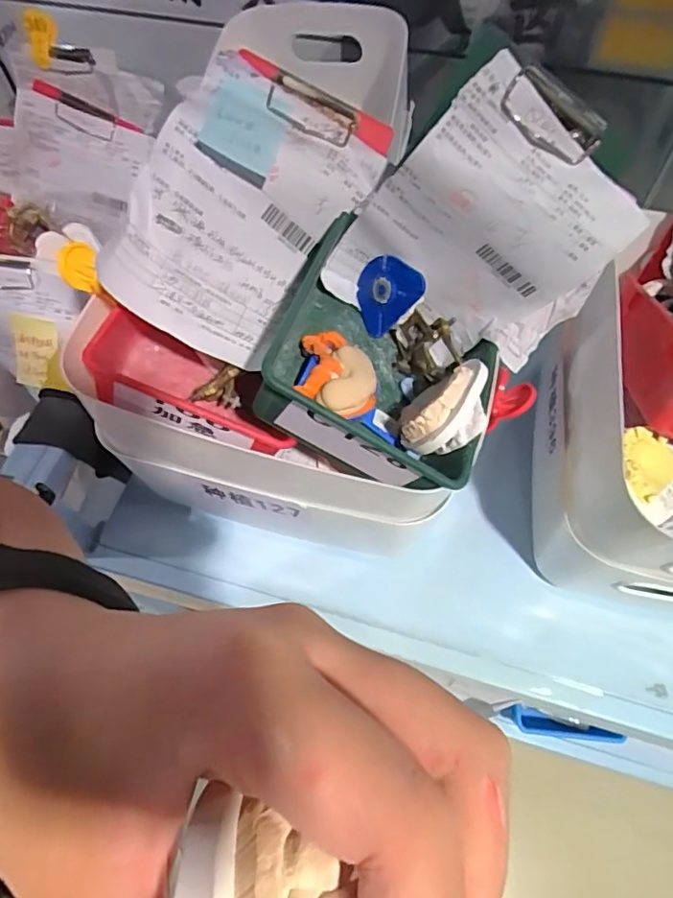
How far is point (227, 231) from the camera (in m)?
0.379
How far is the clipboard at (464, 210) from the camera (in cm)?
40.1
